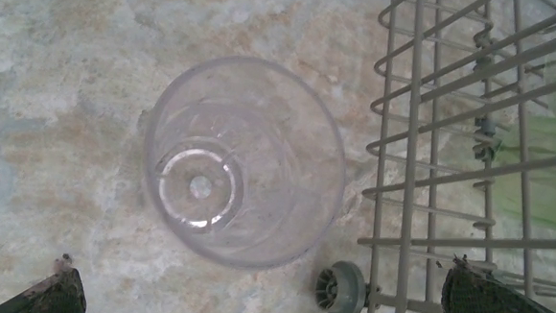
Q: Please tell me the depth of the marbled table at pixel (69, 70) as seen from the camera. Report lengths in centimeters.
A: 20.9 cm
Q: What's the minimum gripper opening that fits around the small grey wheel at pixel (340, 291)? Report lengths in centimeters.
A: 3.4 cm
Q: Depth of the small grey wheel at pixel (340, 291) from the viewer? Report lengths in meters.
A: 0.215 m
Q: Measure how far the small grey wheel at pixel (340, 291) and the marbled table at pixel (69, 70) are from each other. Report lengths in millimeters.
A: 198 mm
